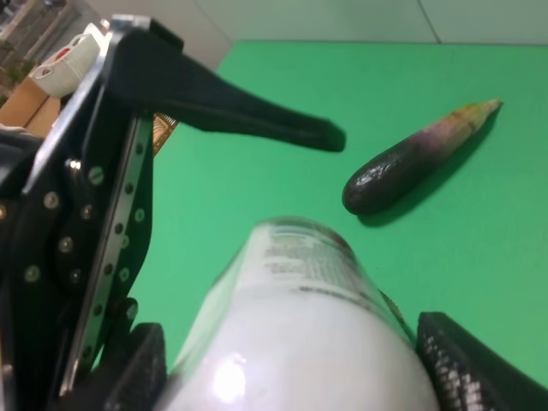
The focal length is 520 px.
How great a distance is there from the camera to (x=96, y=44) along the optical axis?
156.9 cm

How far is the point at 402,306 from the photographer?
461 millimetres

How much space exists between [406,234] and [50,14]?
12.701 feet

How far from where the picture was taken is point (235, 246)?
0.623m

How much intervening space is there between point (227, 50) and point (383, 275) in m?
0.591

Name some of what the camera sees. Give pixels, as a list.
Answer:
- bottle (300, 342)

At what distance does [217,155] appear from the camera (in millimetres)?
743

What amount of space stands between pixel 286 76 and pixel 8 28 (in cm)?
327.9

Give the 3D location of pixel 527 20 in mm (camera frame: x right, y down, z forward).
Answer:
(240, -177, 503)

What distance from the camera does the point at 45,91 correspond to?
5.053 feet

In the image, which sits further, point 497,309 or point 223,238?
point 223,238

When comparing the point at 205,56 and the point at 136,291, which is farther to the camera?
the point at 205,56

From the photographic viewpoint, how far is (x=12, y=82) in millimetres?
3435

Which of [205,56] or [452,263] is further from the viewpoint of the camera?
[205,56]

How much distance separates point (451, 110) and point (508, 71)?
64mm

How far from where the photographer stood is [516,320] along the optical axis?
40.2 centimetres

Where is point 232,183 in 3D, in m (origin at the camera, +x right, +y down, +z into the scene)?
(-0.057, -0.030, 0.690)

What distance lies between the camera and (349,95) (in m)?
0.649
